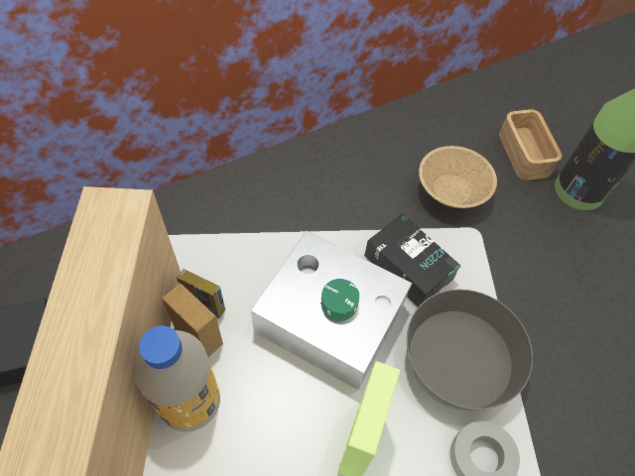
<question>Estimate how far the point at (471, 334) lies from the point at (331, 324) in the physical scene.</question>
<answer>159 millimetres</answer>
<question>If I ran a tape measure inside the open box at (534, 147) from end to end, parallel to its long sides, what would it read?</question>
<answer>78 millimetres</answer>
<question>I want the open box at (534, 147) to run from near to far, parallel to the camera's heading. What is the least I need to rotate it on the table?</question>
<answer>14 deg</answer>
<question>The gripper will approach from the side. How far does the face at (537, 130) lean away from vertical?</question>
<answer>1 deg</answer>
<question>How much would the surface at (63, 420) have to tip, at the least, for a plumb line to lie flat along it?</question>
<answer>90 deg</answer>
